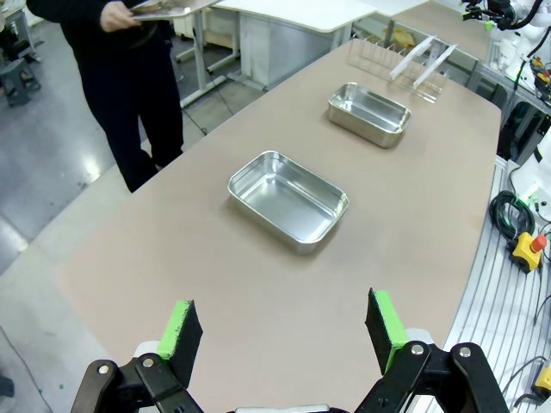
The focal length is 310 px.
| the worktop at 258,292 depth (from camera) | 467 millimeters |
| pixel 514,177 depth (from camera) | 811 millimeters |
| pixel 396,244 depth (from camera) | 534 millimeters |
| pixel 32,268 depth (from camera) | 1328 millimeters |
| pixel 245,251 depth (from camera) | 505 millimeters |
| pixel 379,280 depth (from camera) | 492 millimeters |
